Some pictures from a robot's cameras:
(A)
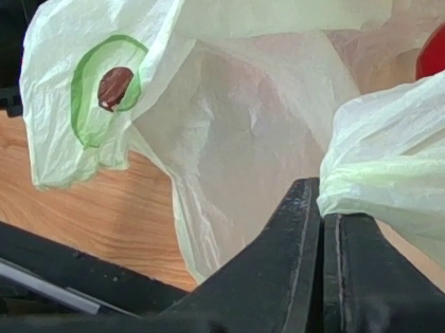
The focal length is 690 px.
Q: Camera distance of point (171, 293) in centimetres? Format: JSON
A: {"answer_cm": 60.0}
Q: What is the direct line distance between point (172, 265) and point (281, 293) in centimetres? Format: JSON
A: {"answer_cm": 52.5}
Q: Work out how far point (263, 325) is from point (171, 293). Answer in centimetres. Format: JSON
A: {"answer_cm": 53.3}
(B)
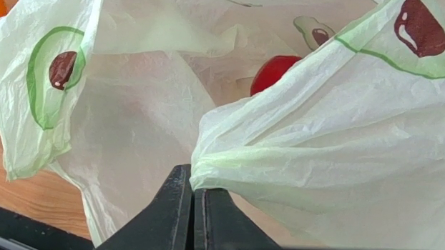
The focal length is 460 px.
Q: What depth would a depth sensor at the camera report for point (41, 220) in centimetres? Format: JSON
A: {"answer_cm": 59.6}
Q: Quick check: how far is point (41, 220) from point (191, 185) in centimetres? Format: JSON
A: {"answer_cm": 53.2}
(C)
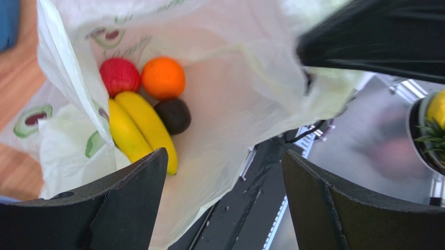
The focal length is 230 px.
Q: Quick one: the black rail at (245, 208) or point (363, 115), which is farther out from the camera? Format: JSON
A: {"answer": "point (363, 115)"}
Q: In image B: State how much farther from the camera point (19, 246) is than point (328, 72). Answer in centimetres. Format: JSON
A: {"answer_cm": 46.0}
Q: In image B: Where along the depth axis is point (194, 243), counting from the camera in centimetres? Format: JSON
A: {"answer_cm": 9.1}
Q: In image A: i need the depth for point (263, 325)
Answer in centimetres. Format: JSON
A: {"answer_cm": 7.7}
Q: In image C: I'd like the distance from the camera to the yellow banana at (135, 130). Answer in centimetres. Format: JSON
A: {"answer_cm": 30.6}
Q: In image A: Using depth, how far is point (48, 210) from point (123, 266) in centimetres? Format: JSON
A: {"answer_cm": 11.7}
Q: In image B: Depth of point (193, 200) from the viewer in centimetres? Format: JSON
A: {"answer_cm": 11.6}
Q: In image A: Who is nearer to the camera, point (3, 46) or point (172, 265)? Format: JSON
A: {"answer": "point (3, 46)"}
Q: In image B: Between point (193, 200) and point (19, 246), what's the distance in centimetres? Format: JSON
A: {"answer_cm": 56.5}
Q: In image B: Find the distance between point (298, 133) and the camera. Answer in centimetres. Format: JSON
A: {"answer_cm": 13.3}
